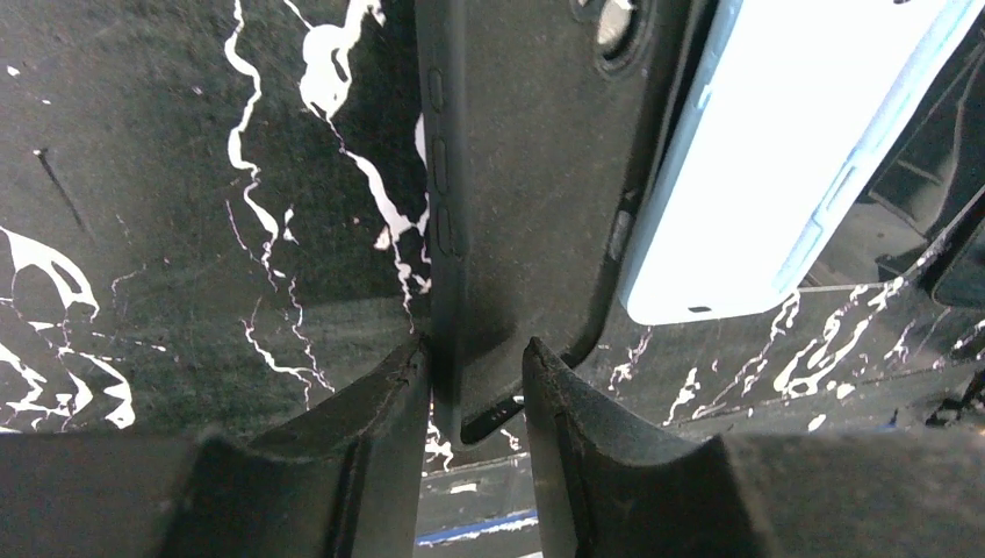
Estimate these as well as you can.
hand lateral shift for the light blue phone seen at (790, 140) (cm; positive means left) = -10.0
fingers to the light blue phone seen at (790, 140) forward along the tool axis (cm) = 5.4
